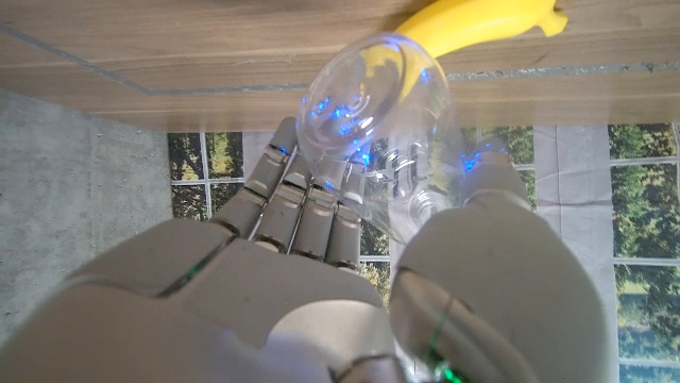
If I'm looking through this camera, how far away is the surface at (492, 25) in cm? About 17.5 centimeters.
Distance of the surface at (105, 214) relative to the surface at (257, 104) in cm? Around 43.3 centimeters, point to point.
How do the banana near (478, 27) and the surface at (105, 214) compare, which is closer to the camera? The banana near (478, 27) sits closer.
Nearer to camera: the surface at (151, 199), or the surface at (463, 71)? Going with the surface at (463, 71).
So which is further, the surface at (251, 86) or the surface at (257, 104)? The surface at (257, 104), I'd say.
